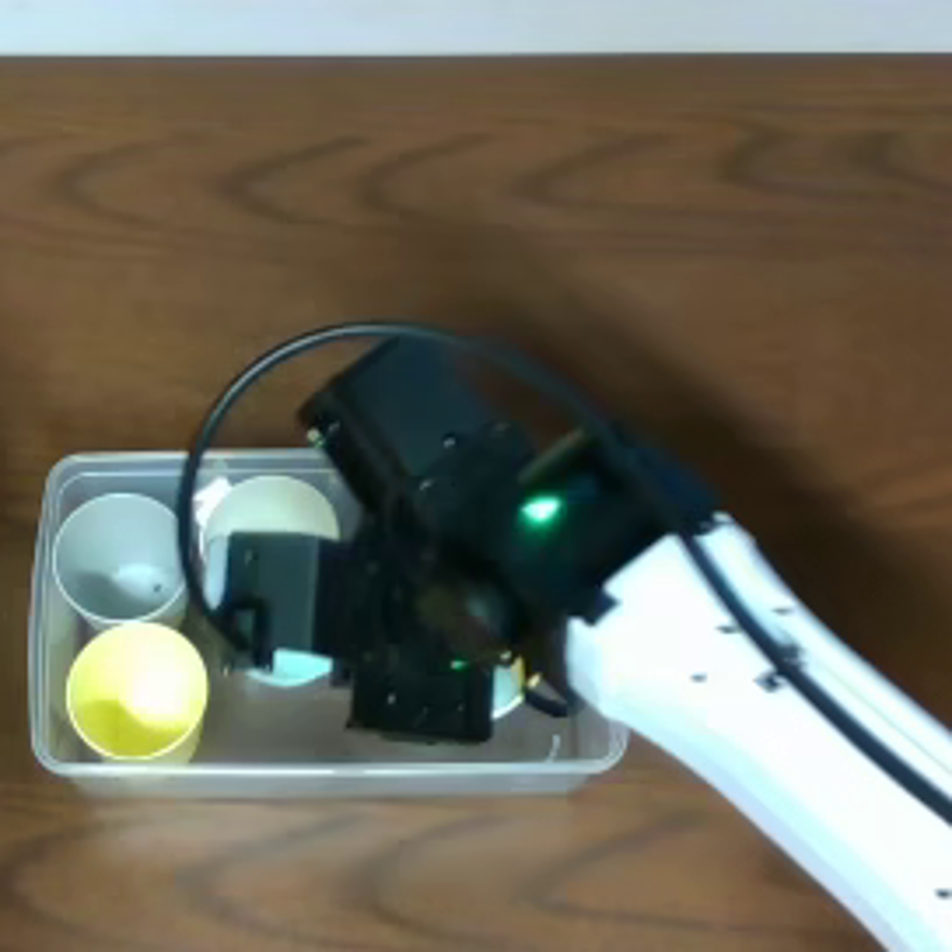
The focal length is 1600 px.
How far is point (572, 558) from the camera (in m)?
0.515
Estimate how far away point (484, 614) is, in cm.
52.7
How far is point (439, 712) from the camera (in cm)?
69.1
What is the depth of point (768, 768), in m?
0.477
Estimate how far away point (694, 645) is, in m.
0.492
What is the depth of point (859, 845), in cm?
45.9
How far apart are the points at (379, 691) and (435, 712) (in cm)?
2.7
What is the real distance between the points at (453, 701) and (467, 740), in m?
0.018
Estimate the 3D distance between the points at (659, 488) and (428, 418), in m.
0.097
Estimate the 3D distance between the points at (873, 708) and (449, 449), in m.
0.181
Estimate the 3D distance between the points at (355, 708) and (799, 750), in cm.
24.2
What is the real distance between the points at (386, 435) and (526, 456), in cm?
5.2
